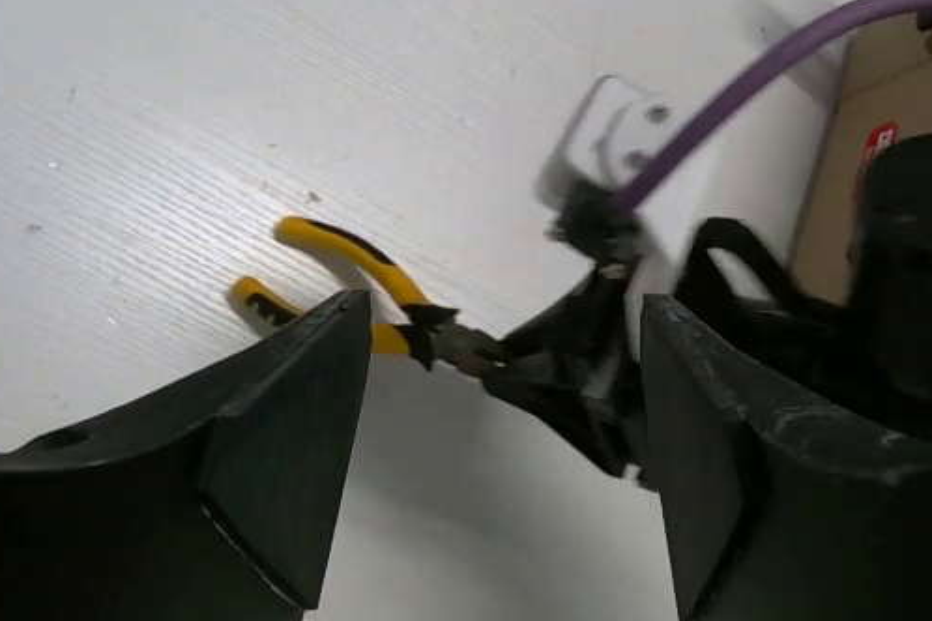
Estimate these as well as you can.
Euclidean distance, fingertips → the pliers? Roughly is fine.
Approximately 20 cm.

